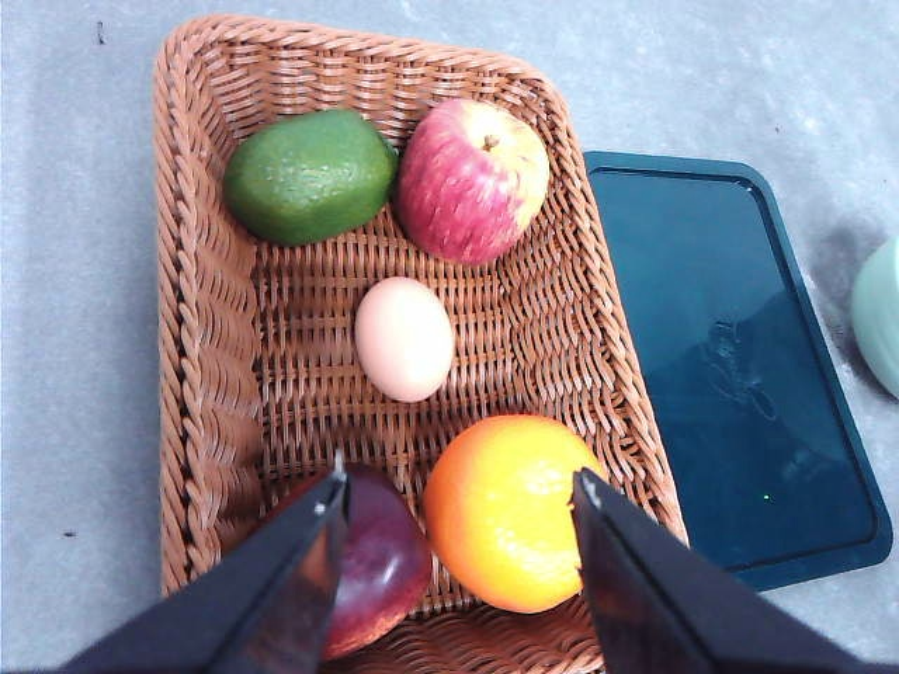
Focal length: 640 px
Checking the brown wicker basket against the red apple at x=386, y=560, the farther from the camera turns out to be the brown wicker basket.
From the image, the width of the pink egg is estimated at 4.3 cm.
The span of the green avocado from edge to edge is 5.3 cm.
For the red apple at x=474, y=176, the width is 6.7 cm.
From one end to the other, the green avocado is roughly 8.0 cm.
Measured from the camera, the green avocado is 27.3 cm away.
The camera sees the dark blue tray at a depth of 37.2 cm.
